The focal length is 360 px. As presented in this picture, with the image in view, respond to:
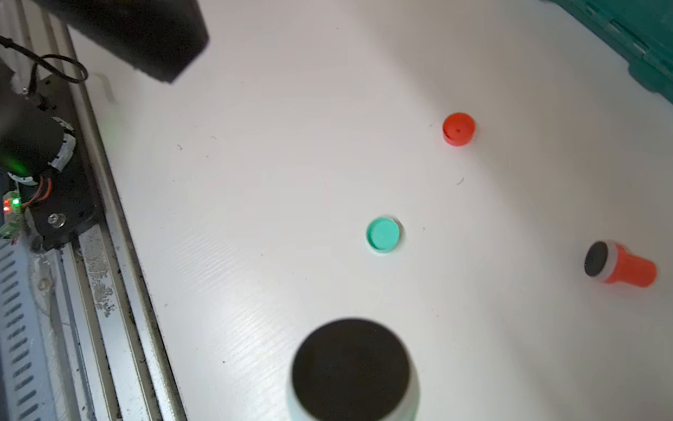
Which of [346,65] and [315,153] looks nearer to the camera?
[315,153]

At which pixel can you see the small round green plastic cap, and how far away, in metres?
[383,235], 0.285 metres

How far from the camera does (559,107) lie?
29.1cm

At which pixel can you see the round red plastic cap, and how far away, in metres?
(458, 128), 0.302 metres

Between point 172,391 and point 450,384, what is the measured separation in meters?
0.210

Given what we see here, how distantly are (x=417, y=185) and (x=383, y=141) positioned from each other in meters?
0.050

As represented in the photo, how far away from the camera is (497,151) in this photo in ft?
0.950

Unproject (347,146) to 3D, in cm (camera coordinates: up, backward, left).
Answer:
(5.1, -32.3, -1.1)

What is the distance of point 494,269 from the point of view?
257mm

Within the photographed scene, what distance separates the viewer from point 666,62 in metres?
0.260

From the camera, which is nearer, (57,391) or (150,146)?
(57,391)

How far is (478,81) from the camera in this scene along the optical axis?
31.7 centimetres

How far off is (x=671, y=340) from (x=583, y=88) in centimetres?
18.7

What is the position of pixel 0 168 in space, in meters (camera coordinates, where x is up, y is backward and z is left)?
(0.036, -0.367, 0.318)

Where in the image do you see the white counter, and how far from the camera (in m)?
(306,49), 0.375 m

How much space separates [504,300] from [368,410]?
0.211m

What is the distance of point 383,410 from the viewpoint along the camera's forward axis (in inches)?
2.73

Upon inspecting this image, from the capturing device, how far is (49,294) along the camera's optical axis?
33.5cm

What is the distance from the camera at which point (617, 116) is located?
0.907 ft

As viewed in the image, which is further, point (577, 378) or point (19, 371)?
point (19, 371)
